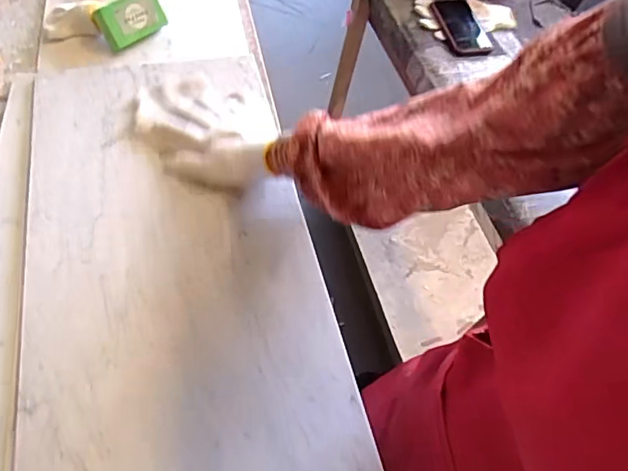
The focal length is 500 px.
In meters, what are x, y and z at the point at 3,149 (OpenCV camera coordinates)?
(-0.386, -0.107, 0.583)

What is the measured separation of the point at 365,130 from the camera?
453 millimetres

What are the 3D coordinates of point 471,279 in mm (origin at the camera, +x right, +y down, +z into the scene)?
(399, 110, 1353)

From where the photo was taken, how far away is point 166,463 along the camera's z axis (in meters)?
0.425

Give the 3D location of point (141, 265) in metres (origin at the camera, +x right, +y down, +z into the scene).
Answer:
(-0.184, 0.032, 0.519)

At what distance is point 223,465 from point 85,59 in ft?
1.867

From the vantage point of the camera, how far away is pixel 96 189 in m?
0.564

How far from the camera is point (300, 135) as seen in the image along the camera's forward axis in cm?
49.3

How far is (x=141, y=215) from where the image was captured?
55.4cm

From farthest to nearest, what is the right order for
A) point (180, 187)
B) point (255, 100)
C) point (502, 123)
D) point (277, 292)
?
1. point (255, 100)
2. point (180, 187)
3. point (277, 292)
4. point (502, 123)

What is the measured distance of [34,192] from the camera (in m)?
0.537

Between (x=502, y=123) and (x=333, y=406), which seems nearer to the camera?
(x=502, y=123)

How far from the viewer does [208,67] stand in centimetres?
69.9

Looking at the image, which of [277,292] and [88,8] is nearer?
[277,292]

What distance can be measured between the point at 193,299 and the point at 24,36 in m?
0.548

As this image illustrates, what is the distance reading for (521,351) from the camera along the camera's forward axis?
286 millimetres

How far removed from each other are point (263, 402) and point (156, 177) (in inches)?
11.31

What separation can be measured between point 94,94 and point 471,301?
101.8 cm

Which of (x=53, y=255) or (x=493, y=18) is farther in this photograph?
(x=493, y=18)

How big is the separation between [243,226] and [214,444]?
0.761ft

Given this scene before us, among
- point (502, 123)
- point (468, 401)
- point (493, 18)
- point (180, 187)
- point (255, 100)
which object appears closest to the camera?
point (502, 123)

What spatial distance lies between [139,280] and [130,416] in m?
0.136

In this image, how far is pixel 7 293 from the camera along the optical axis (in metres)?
0.494
